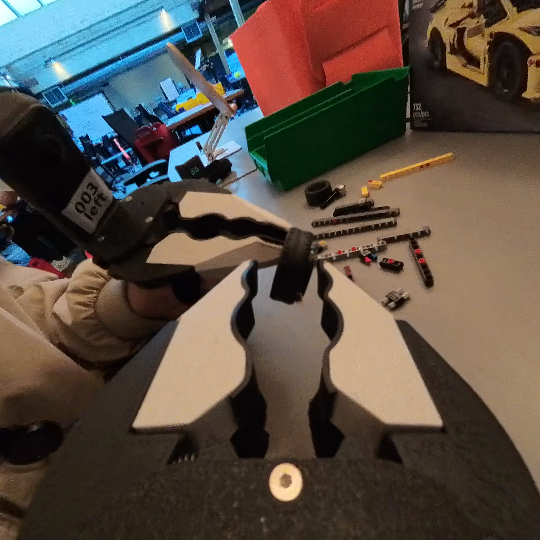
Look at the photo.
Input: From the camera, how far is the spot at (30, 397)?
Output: about 22.4 cm
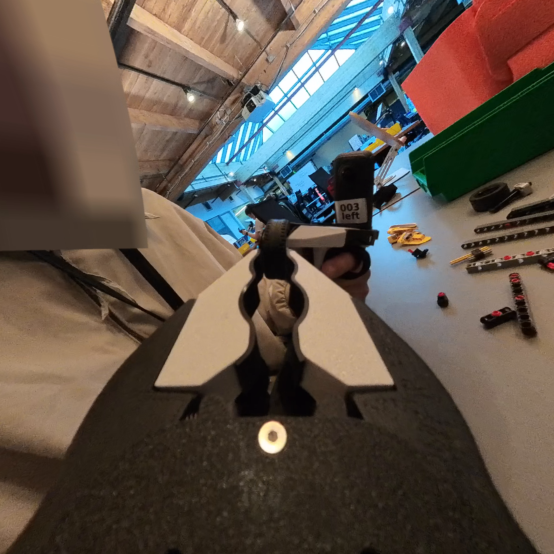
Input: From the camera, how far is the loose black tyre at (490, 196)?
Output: about 33.2 cm
